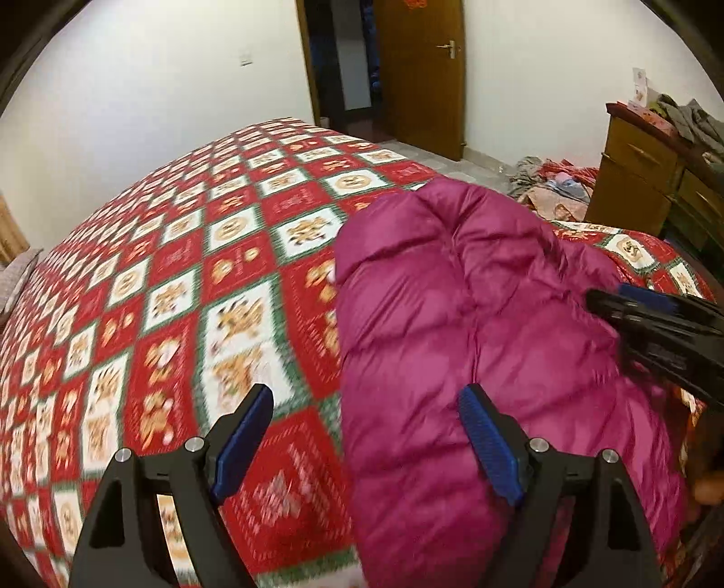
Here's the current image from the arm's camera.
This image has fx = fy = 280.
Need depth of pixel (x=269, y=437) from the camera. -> 17.3 centimetres
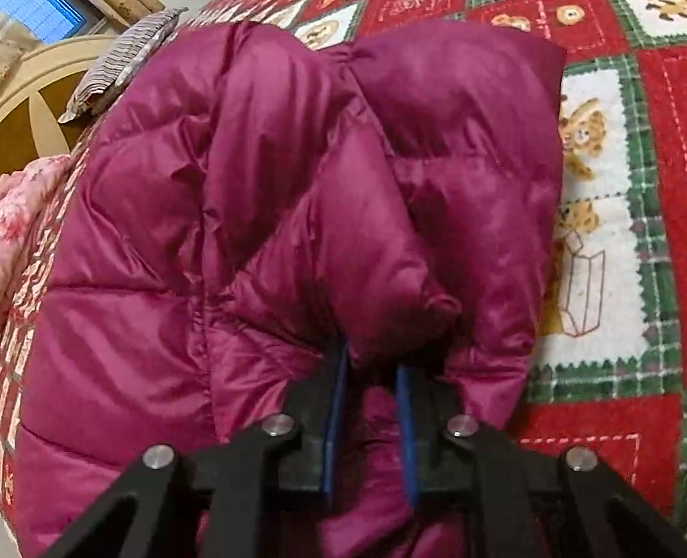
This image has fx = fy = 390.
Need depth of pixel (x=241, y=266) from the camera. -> 12.7 centimetres
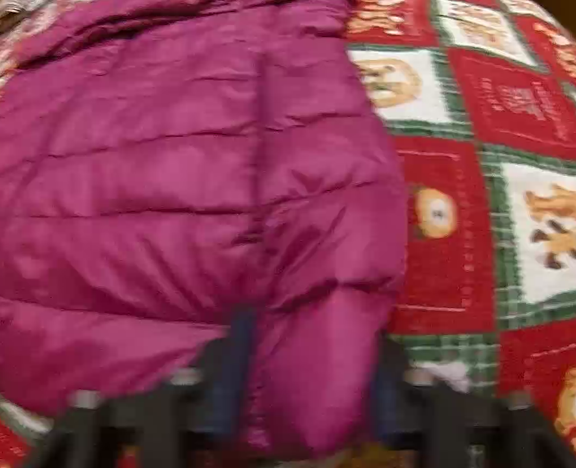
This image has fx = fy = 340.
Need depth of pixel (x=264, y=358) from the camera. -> 10.4 centimetres
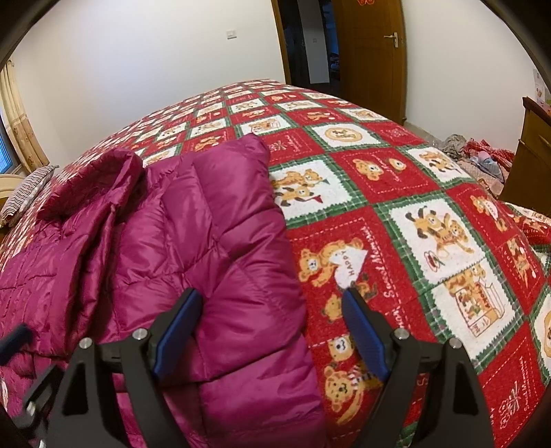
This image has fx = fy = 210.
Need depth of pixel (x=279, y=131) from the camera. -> 28.4 centimetres
